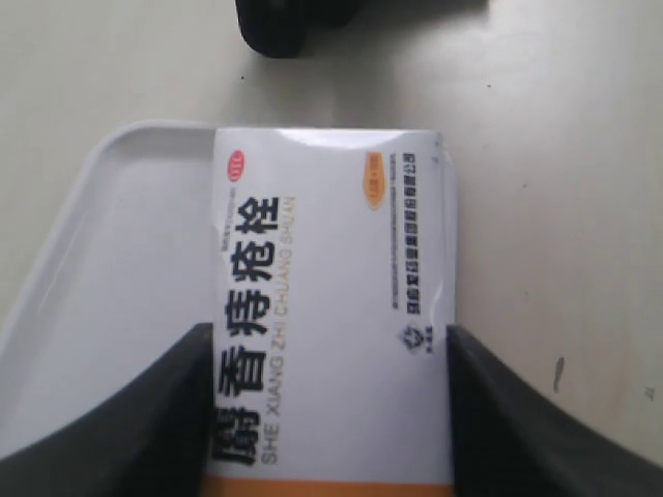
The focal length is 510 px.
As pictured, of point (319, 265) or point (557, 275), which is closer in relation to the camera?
point (319, 265)

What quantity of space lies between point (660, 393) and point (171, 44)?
327 millimetres

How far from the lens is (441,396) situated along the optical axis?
0.331 ft

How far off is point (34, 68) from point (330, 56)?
0.20 meters

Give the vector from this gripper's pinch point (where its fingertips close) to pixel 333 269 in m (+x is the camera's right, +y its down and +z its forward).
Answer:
(-0.001, -0.023, -0.015)

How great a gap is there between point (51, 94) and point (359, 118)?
0.655 feet

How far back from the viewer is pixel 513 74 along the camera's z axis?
0.938ft

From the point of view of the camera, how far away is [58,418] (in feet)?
0.71

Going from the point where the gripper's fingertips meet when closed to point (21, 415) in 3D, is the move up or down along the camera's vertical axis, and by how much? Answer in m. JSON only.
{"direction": "down", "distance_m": 0.049}

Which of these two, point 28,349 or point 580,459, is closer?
point 580,459

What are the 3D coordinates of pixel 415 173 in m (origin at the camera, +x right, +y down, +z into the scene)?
(0.019, -0.011, 0.111)

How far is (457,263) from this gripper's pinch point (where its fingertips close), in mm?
126

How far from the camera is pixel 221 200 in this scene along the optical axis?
0.364 feet

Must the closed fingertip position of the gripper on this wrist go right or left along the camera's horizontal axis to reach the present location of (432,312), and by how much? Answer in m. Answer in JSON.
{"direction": "right", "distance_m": 0.019}

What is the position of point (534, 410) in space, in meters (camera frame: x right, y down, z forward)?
(0.032, 0.029, 0.080)

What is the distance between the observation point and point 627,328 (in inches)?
8.17

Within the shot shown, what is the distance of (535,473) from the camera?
2.71 inches

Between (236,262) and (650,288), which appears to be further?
(650,288)

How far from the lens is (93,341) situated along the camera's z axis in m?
0.23

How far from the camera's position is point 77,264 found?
0.26 metres

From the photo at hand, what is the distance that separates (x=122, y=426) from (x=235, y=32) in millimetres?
306

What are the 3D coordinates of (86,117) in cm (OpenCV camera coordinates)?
(-14.7, -6.5, 31.2)

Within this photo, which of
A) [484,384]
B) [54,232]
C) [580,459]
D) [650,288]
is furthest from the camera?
[54,232]

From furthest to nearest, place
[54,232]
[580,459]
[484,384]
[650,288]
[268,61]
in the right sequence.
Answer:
[268,61] → [54,232] → [650,288] → [484,384] → [580,459]

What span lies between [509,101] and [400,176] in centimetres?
19.3

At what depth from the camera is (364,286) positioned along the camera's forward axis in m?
0.10
